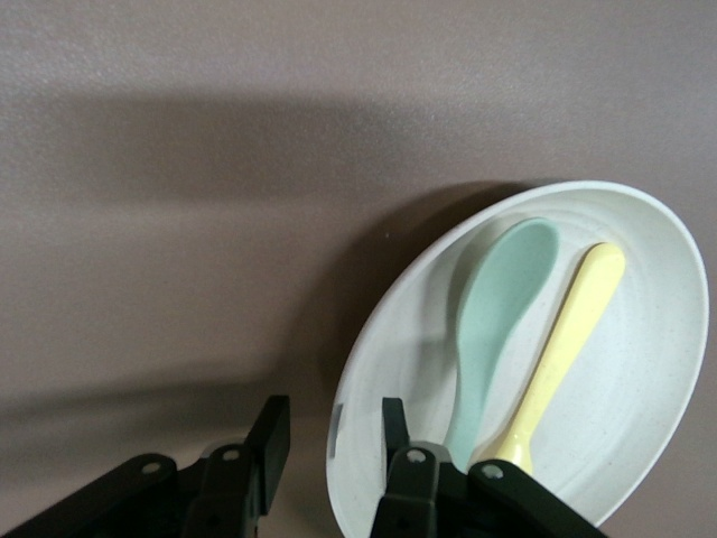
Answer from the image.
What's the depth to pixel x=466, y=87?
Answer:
Maybe 0.162 m.
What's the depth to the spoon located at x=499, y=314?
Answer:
Maybe 0.181 m.
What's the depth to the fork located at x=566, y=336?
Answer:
Maybe 0.207 m.
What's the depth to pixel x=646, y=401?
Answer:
Maybe 0.239 m.
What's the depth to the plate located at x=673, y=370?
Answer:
Maybe 0.229 m.
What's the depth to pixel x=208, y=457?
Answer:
Maybe 0.117 m.
